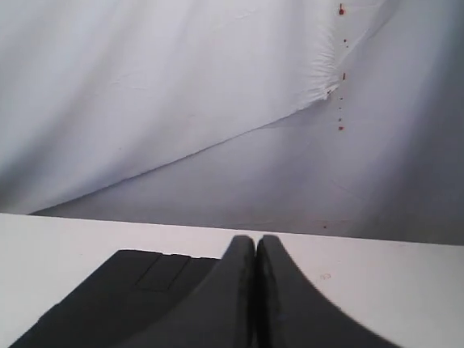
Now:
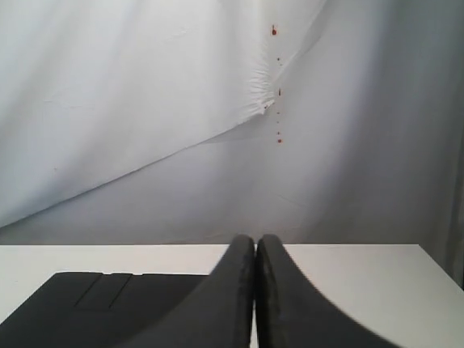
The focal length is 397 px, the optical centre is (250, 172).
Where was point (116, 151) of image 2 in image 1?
[176, 134]
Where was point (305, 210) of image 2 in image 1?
[364, 201]
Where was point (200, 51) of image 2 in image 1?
[263, 33]
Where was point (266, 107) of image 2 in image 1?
[329, 92]
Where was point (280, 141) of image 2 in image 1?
[341, 128]
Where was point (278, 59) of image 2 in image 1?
[344, 41]
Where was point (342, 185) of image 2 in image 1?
[407, 177]
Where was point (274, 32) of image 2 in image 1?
[341, 12]
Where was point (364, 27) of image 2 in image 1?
[443, 6]
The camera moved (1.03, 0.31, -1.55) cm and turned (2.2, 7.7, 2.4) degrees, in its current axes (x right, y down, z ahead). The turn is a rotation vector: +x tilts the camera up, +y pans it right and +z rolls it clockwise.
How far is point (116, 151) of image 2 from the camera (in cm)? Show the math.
Match in image 1: (176, 134)
Lens distortion: small
Without the rotation = (176, 134) rotated by (-2.2, -7.7, -2.4) degrees = (118, 153)
Disparity in x = 118 - 116 = 2 px, too small to triangulate
Depth ≈ 92.2 cm
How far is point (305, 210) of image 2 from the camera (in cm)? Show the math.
Match in image 1: (364, 201)
Lens distortion: small
Without the rotation = (364, 201) rotated by (-2.2, -7.7, -2.4) degrees = (310, 212)
Disparity in x = 310 - 305 = 5 px, too small to triangulate
Depth ≈ 98.8 cm
